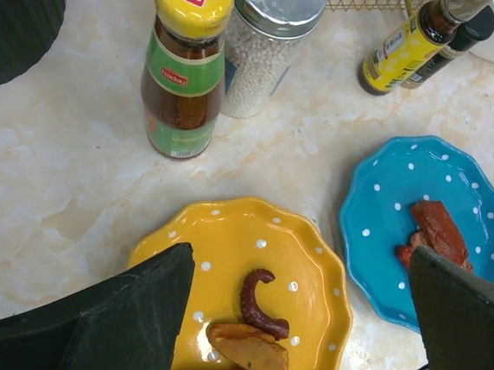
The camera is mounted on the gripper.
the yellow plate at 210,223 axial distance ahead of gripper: 0.112 m.
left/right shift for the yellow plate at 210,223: Left by 0.074 m.
